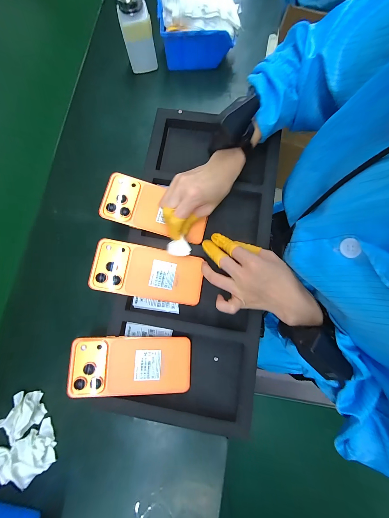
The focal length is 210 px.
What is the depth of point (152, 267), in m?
0.32
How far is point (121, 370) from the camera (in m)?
0.29
